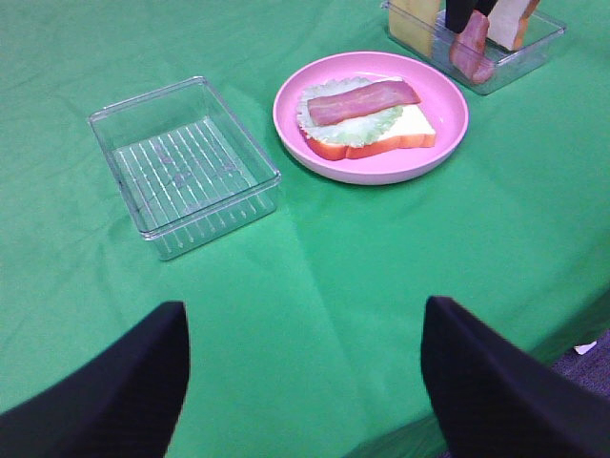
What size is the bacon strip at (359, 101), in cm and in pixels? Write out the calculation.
Actual span ≈ 12.6 cm
Opposite edges: (309, 114), (412, 88)
Apparent span = √((412 - 309)² + (114 - 88)²) = 106 px
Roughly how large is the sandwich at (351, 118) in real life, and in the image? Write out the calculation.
Actual span ≈ 13.6 cm
Opposite edges: (299, 127), (419, 107)
Apparent span = √((419 - 299)² + (127 - 107)²) = 122 px
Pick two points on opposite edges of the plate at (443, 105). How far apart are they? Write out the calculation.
Actual span ≈ 20.7 cm
Opposite edges: (274, 118), (468, 118)
Apparent span = 468 - 274 = 194 px
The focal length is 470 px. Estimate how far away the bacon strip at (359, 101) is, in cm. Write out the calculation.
Distance = focal length × actual span / apparent span = 470 × 12.6 / 106 = 55.9 cm
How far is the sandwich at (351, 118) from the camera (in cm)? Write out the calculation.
Distance = focal length × actual span / apparent span = 470 × 13.6 / 122 = 52.4 cm
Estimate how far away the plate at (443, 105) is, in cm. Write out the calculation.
Distance = focal length × actual span / apparent span = 470 × 20.7 / 194 = 50.1 cm
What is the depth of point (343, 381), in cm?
35.4
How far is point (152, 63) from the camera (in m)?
0.639
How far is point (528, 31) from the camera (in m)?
0.616
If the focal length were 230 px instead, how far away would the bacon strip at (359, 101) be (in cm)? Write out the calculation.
Distance = focal length × actual span / apparent span = 230 × 12.6 / 106 = 27.3 cm
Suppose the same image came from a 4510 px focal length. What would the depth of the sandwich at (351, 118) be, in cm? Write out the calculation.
Distance = focal length × actual span / apparent span = 4510 × 13.6 / 122 = 502.8 cm
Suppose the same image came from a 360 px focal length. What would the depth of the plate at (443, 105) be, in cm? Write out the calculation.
Distance = focal length × actual span / apparent span = 360 × 20.7 / 194 = 38.4 cm
